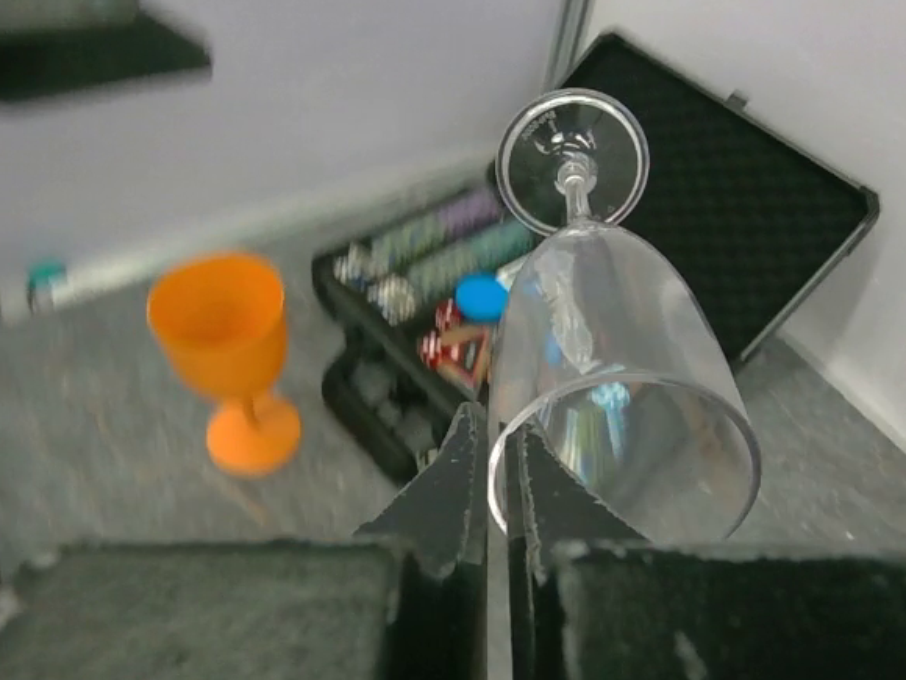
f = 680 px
Query: Does hugging the left side of the frame give less or more clearance from the orange cup than hugging the right side?
Result: less
Query: To spot the black case at (747,213) near the beginning of an edge-to-edge sweep of the photo, should the sweep begin at the left or right edge?
Result: right
Query: If a hook dragged the orange cup horizontally until it lined up with the picture's centre, would it move left or right?
Result: right
Query: To remove the part of the black case at (747,213) from the shot by discarding one half, right or left, which half goes?
Result: right
